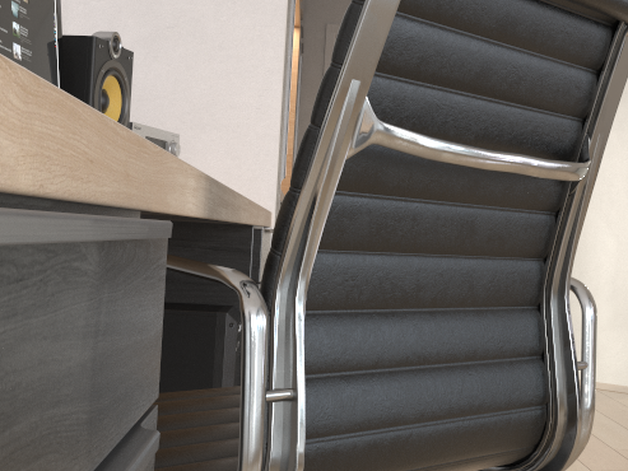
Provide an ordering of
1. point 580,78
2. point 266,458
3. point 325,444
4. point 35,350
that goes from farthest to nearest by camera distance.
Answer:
point 580,78 → point 325,444 → point 266,458 → point 35,350

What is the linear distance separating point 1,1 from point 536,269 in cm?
113

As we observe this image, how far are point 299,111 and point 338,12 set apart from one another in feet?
2.40

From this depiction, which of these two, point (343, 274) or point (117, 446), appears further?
point (343, 274)

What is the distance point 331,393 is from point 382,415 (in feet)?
0.25

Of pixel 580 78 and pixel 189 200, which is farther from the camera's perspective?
pixel 580 78

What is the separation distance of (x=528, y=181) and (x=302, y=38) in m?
6.63

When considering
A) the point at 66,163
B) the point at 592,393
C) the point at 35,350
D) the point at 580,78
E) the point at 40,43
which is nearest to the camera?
the point at 35,350

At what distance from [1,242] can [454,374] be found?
0.94 meters

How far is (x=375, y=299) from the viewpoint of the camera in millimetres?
1127

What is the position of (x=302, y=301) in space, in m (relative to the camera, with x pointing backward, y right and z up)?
(-1.02, -0.01, -0.06)

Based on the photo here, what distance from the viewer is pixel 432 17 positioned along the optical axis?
1054 millimetres

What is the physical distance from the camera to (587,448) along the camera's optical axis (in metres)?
3.87

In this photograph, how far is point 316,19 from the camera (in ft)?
25.5

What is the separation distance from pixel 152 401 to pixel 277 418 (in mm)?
259

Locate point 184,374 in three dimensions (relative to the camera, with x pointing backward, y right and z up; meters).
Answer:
(-2.33, -0.26, -0.28)

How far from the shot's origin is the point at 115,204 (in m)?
0.57

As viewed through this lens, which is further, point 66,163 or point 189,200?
point 189,200

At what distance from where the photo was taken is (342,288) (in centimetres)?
109

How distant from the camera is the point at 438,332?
3.93ft

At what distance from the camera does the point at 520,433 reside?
51.5 inches

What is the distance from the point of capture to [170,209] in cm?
79

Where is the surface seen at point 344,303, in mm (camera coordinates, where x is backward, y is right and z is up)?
(-1097, 30, -66)
